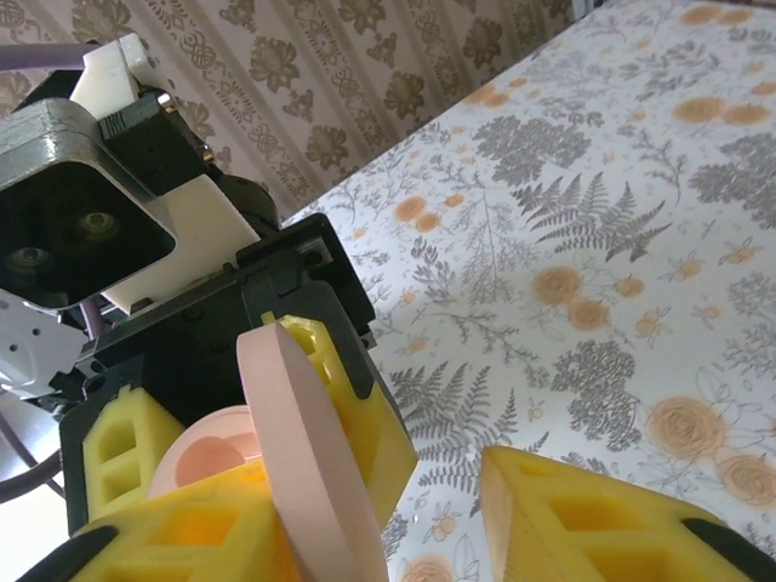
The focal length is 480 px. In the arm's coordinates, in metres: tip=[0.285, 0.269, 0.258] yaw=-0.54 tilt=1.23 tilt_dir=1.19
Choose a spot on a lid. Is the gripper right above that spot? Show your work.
Lid: at (303, 449)
Going straight down, the gripper lands: below the picture
Error right in the picture ≈ -0.005 m
Error up in the picture ≈ -0.005 m (measured parallel to the ground, though from here the point appears above the landing spot)
Picture right, in the arm's axes = (cos(yaw), sin(yaw)) = (cos(-0.54), sin(-0.54)) = (0.858, -0.514)
Picture up, in the arm's axes = (-sin(yaw), cos(yaw)) = (0.514, 0.858)
Move = error right · picture right + error up · picture up = -0.005 · (0.858, -0.514) + (-0.005) · (0.514, 0.858) = (-0.007, -0.002) m
Target = tip + move = (0.285, 0.269) + (-0.007, -0.002) = (0.278, 0.267) m
Distance to move = √((-0.007)² + (-0.002)²) = 0.007 m
Lined up (within 0.02 m)? 0.007 < 0.02, so yes
